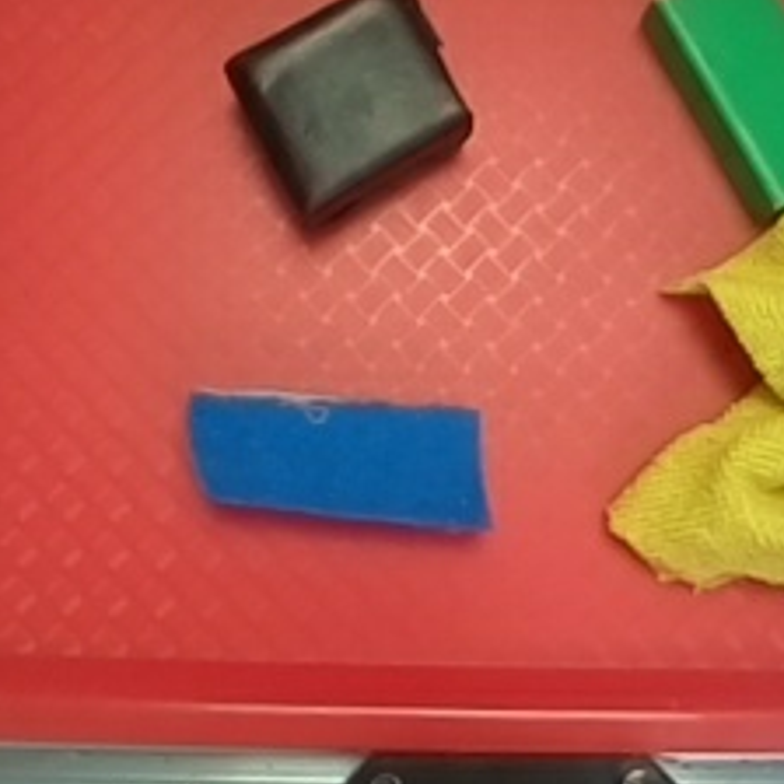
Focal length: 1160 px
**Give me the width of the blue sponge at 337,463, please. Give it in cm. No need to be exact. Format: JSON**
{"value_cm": 3}

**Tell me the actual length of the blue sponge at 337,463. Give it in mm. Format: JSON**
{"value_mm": 71}

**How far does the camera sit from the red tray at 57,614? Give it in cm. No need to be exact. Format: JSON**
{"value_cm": 29}

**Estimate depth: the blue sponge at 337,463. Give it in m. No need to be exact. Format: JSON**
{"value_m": 0.28}

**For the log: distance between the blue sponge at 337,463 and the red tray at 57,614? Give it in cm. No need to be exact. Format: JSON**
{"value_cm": 8}

